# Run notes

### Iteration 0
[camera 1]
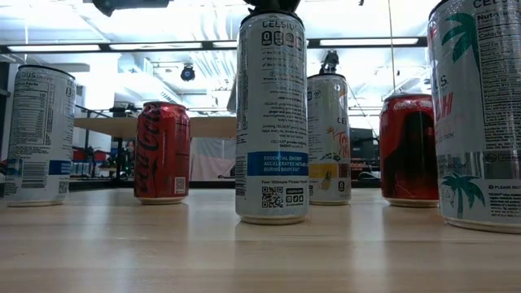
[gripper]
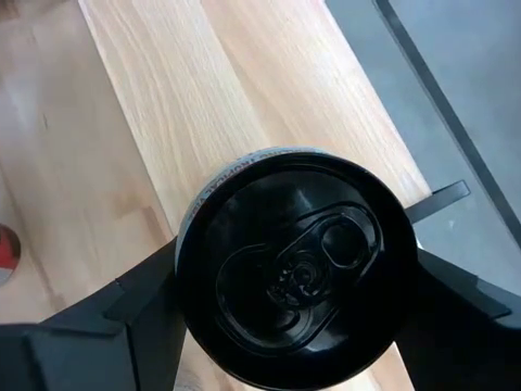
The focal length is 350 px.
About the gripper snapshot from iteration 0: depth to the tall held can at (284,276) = 76 millimetres.

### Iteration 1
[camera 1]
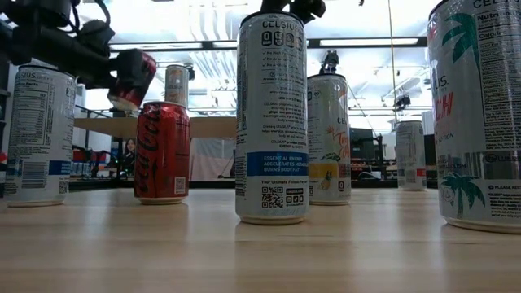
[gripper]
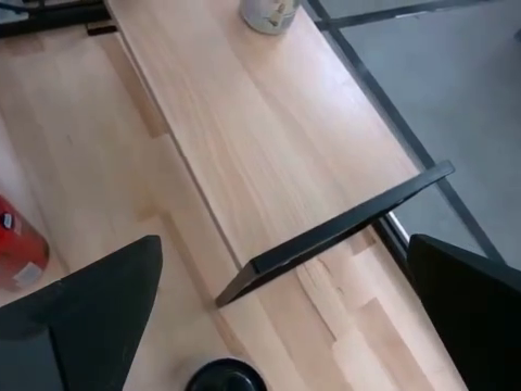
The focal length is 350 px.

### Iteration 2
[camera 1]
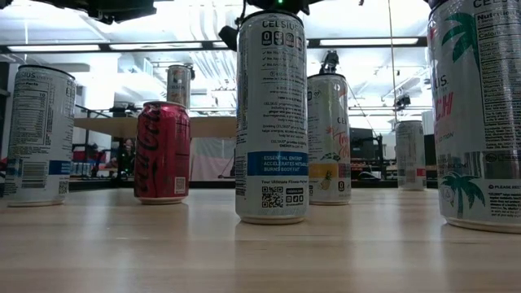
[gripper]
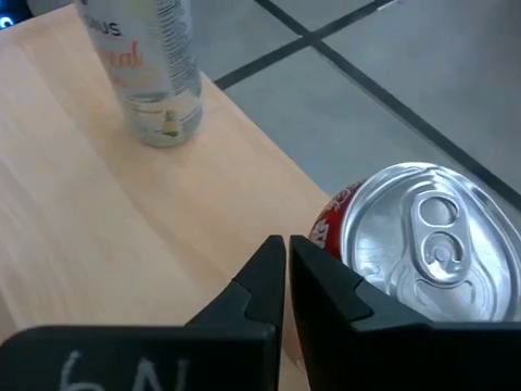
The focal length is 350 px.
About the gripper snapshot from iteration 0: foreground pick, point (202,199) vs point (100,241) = Point (202,199).
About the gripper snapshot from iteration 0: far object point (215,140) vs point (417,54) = Point (417,54).
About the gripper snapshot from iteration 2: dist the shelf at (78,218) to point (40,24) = 206 millimetres.
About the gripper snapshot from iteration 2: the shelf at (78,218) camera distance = 225 millimetres.
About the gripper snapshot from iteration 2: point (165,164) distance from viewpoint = 248 millimetres.
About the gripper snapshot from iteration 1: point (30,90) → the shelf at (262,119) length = 308 millimetres.
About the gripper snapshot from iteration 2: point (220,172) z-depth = 247 millimetres.
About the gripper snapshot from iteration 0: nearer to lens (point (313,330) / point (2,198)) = Point (313,330).
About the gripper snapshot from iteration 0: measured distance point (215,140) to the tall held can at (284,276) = 190 millimetres.
